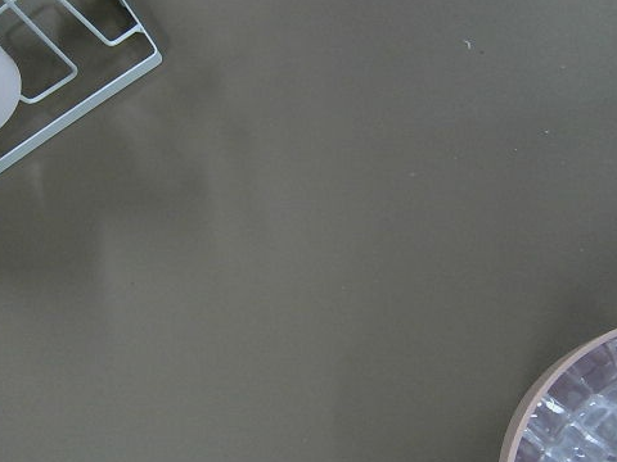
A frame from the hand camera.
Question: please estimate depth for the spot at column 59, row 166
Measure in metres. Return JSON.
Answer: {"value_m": 0.436}

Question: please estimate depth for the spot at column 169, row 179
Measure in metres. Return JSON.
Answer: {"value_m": 0.432}

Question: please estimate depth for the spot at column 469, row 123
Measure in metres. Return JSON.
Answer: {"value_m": 0.432}

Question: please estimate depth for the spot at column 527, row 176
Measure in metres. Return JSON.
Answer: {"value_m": 0.425}

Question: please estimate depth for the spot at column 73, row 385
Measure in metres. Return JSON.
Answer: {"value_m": 0.410}

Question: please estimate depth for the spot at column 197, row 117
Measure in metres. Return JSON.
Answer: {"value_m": 0.439}

